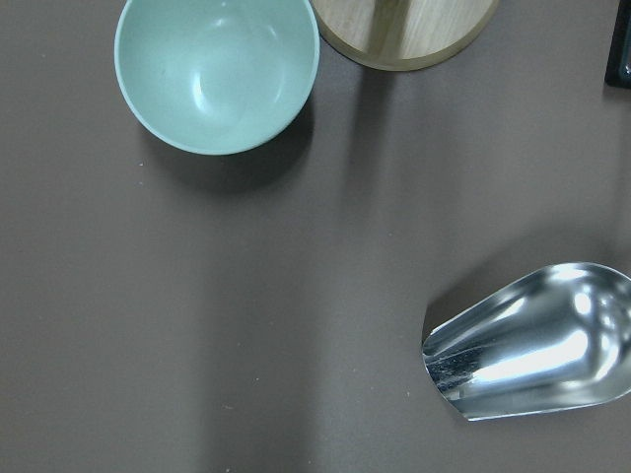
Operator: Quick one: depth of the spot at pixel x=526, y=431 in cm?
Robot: 33.8 centimeters
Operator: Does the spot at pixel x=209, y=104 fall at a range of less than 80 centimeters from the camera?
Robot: Yes
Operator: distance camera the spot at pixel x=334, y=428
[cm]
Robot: 34.8 centimeters
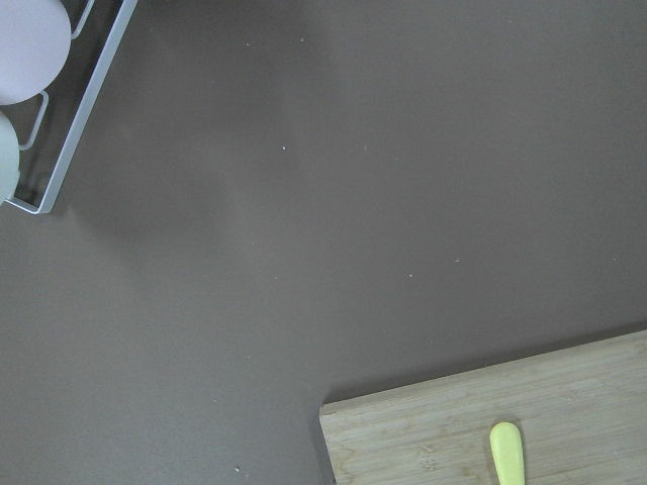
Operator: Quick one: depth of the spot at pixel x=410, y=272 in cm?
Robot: 35.5 centimeters
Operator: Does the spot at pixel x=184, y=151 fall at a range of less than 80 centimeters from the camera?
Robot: Yes
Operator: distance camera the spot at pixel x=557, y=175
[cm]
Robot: 34.2 centimeters
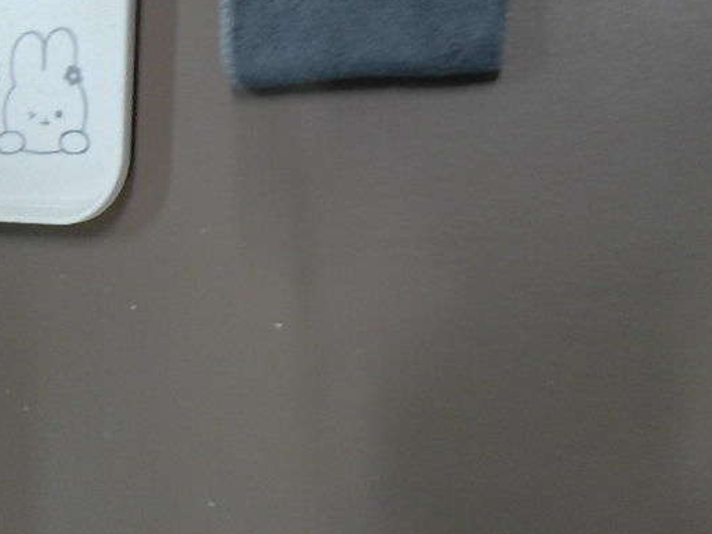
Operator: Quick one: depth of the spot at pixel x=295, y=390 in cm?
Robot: 29.5 centimeters
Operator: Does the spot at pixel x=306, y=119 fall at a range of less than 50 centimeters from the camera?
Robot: Yes
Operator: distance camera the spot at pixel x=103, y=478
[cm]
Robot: 33.1 centimeters
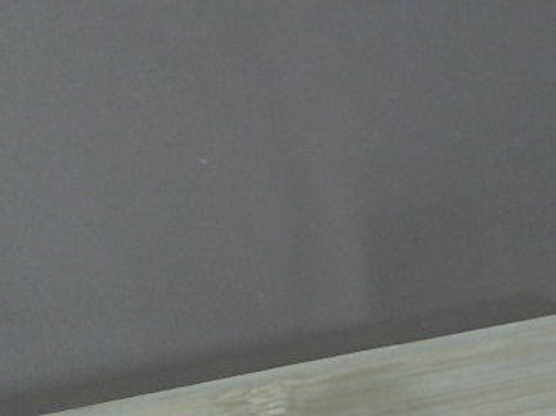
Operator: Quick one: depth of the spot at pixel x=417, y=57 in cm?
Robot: 19.0 centimeters
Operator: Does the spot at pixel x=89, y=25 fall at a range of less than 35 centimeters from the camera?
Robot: Yes
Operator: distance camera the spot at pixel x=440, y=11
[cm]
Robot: 19.0 centimeters
